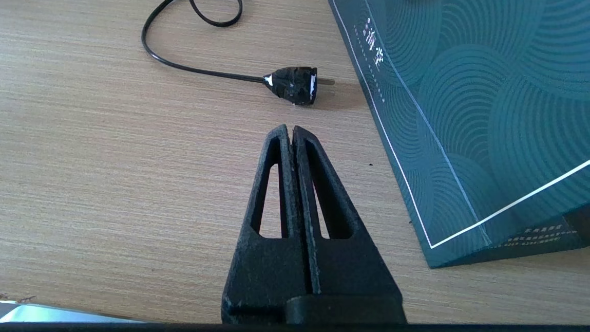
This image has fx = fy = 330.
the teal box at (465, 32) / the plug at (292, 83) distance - 128 mm.
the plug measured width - 29 mm.
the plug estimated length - 41 mm.
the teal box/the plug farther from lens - The plug.
